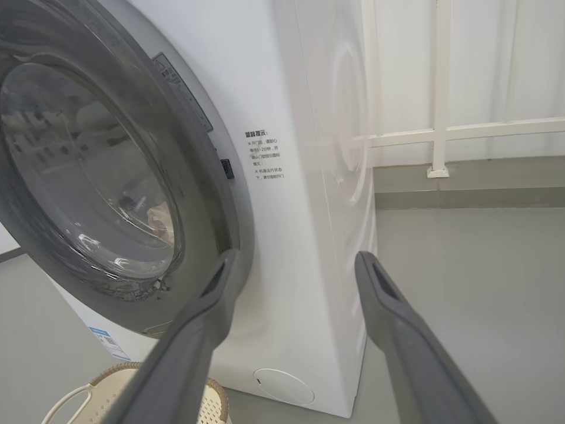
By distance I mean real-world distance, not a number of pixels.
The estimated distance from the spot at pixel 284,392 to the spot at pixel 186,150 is 419 millimeters.
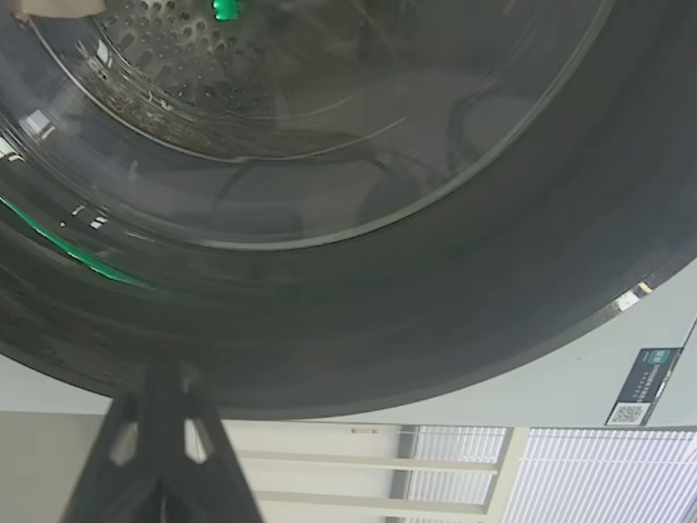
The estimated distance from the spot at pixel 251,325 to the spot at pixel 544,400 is 193 millimeters.
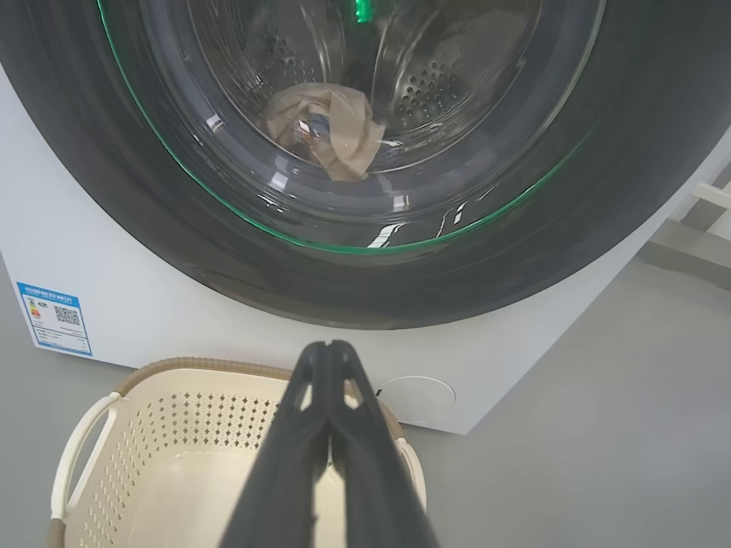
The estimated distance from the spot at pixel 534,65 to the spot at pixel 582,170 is 86 millimeters.
